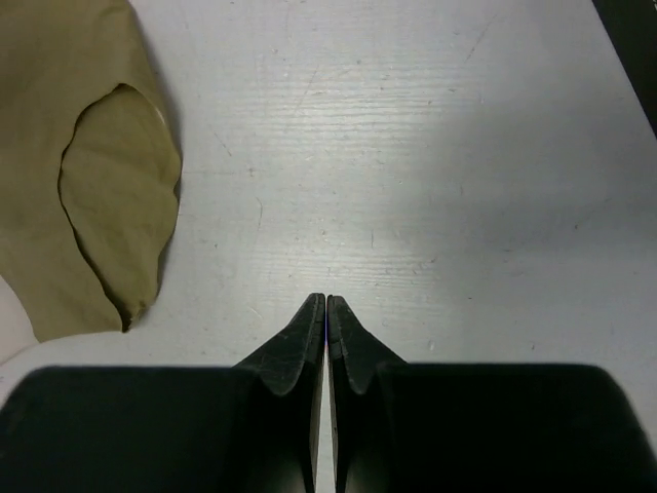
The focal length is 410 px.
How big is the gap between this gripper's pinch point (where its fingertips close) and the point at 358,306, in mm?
94

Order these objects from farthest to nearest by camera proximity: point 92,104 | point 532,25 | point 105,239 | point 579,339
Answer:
point 105,239 → point 92,104 → point 579,339 → point 532,25

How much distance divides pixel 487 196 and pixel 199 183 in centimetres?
16.4

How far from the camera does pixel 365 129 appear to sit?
212mm

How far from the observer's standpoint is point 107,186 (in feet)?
0.862

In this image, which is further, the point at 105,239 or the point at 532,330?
the point at 105,239

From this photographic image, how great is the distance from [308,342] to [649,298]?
19.2 cm

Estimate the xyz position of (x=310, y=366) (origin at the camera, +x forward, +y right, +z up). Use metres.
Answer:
(0.089, -0.004, -0.027)

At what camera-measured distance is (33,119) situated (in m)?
0.264

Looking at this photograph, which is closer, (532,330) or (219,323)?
(532,330)

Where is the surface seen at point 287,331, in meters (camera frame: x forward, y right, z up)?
(0.103, -0.010, -0.022)

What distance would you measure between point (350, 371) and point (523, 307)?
0.170 metres

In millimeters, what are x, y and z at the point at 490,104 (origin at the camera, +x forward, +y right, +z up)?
(194, 79, 68)

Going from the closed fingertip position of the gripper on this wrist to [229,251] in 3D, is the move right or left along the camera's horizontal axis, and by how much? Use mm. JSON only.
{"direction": "left", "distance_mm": 57}

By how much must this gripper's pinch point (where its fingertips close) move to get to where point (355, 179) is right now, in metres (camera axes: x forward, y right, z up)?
(0.071, 0.019, 0.055)

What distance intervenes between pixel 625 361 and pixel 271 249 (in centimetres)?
20.0

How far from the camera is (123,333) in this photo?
29.3 centimetres

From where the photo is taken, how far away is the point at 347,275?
0.773 feet

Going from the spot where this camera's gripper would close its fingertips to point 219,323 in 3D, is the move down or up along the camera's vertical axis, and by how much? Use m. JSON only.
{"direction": "down", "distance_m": 0.033}

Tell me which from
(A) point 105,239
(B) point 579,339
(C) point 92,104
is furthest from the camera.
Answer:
(A) point 105,239

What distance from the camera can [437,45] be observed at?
19.3 cm

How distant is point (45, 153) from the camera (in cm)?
26.9

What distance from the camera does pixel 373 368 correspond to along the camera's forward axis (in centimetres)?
7.9

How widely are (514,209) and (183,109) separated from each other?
192 mm

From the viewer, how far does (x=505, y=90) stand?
19.0cm

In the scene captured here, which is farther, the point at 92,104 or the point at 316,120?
the point at 92,104

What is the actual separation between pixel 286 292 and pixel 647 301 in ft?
0.623
